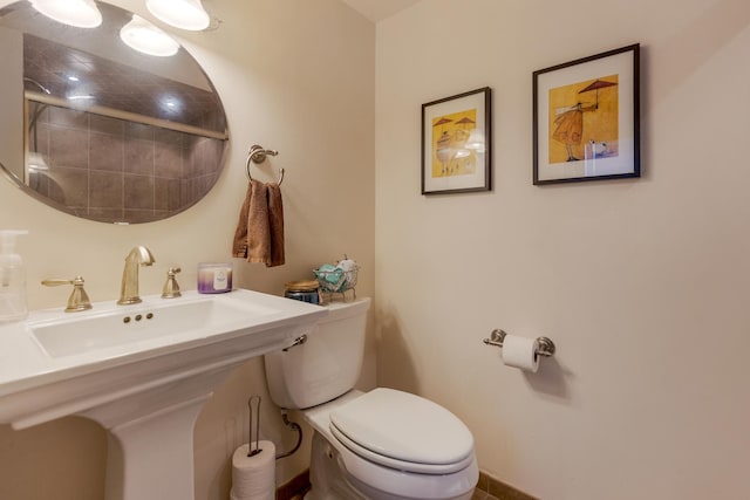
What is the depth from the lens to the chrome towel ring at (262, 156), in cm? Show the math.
Edge pixels: (252, 145), (279, 186)
Actual span across the line of sight ≈ 18.3 cm
Apparent span = √((279 − 252)² + (186 − 145)²) = 49 px
Focal length ≈ 350 px
Distance from the camera = focal length × actual span / apparent span = 350 × 18.3 / 49 = 130.7 cm
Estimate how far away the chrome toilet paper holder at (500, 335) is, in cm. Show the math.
Edge pixels: (484, 339), (555, 353)
Actual span across the line of sight ≈ 26.8 cm
Apparent span = √((555 − 484)² + (353 − 339)²) = 72 px
Distance from the camera = focal length × actual span / apparent span = 350 × 26.8 / 72 = 130.3 cm
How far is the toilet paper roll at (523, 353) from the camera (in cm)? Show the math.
Edge pixels: (501, 351), (540, 358)
Actual span across the line of sight ≈ 14.5 cm
Apparent span = √((540 − 501)² + (358 − 351)²) = 40 px
Distance from the camera = focal length × actual span / apparent span = 350 × 14.5 / 40 = 126.9 cm
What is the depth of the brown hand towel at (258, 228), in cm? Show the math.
Edge pixels: (271, 182), (256, 262)
Actual span across the line of sight ≈ 28.7 cm
Apparent span = √((271 − 256)² + (262 − 182)²) = 81 px
Distance from the camera = focal length × actual span / apparent span = 350 × 28.7 / 81 = 124.0 cm
